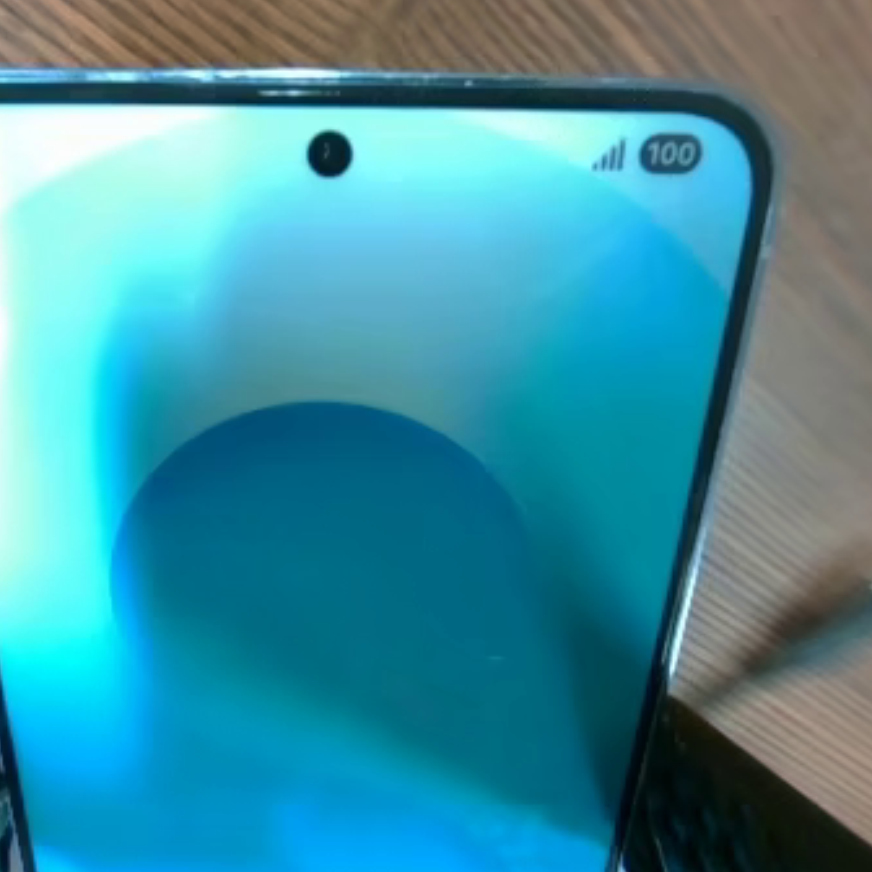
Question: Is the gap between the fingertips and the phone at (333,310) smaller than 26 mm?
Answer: no

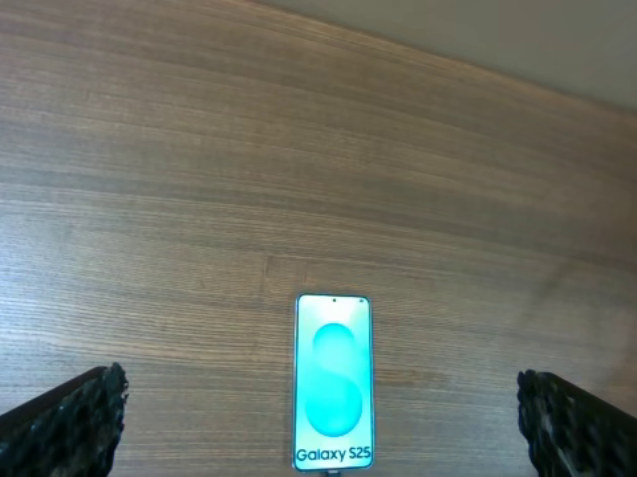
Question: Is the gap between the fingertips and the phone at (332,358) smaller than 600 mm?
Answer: yes

